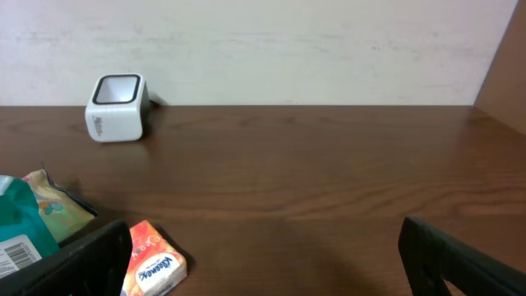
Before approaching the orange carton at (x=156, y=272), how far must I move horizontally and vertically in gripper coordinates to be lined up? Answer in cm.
Aligning the claw with the orange carton at (x=156, y=272) in the tool frame takes 9.1 cm left and 12.3 cm down.
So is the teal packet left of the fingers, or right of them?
The side of the gripper that the teal packet is on is the left.
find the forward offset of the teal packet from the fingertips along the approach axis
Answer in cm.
The gripper's remaining advance to be level with the teal packet is 6.9 cm.
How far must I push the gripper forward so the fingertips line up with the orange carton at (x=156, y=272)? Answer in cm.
Along the gripper's pointing direction, the orange carton lies ahead of the fingertips by 9.1 cm.
